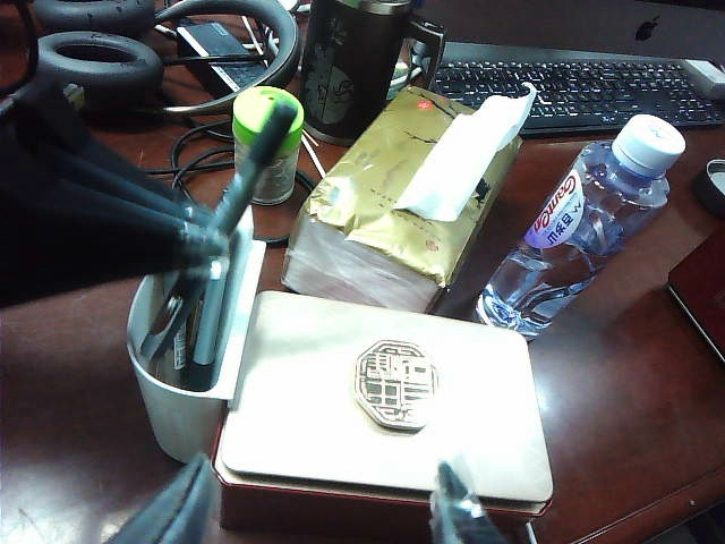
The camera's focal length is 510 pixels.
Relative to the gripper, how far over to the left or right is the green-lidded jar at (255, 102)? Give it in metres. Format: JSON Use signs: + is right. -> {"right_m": -0.080}
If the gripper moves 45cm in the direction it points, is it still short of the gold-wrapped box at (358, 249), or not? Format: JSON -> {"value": false}
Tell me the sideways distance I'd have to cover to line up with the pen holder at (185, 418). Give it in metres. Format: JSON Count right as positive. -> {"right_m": -0.078}
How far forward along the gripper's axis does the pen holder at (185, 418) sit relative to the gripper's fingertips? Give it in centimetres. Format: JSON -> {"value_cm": 10.3}
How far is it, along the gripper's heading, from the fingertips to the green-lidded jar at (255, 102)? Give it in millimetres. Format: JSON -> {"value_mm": 320}
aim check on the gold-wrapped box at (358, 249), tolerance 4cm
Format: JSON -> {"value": false}
